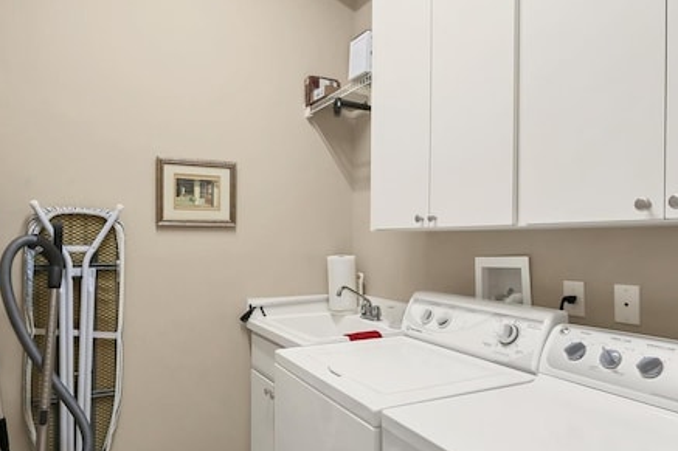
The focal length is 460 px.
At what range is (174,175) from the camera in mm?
2212

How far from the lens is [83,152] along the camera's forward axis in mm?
2028

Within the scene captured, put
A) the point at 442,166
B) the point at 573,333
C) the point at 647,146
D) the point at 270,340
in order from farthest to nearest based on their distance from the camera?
1. the point at 270,340
2. the point at 442,166
3. the point at 573,333
4. the point at 647,146

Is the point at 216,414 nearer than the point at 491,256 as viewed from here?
No

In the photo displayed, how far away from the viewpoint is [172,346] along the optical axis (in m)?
2.16

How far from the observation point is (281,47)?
2.56m

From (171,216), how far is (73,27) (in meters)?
0.92

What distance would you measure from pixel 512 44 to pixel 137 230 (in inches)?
67.2

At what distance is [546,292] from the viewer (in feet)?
5.44

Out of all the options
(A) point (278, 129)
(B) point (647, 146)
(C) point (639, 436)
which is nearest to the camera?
(C) point (639, 436)

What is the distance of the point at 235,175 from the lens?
2.36 meters

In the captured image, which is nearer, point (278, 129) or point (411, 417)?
point (411, 417)

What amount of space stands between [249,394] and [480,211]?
1562mm

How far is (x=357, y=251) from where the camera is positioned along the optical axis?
2.68m

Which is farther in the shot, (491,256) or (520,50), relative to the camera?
(491,256)

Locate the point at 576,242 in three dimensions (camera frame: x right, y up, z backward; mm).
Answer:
(785, -64, -1577)

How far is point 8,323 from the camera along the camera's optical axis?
1.84 m

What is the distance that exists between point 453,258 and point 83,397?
176 centimetres

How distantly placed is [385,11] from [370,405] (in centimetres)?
160

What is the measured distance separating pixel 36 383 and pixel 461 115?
2.04 metres

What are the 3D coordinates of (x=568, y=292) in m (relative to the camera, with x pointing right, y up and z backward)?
(0.77, -0.23, -1.58)

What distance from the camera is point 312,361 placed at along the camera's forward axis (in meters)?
1.40

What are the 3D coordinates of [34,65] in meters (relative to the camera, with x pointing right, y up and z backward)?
(-1.32, 0.68, -1.96)
